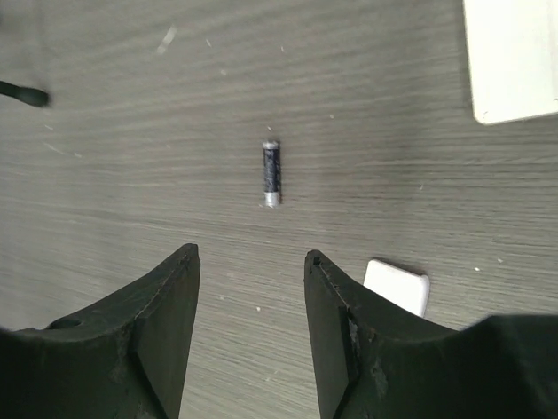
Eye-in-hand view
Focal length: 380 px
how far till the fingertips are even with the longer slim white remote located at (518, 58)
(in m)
0.070 m
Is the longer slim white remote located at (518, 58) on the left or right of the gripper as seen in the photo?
Right
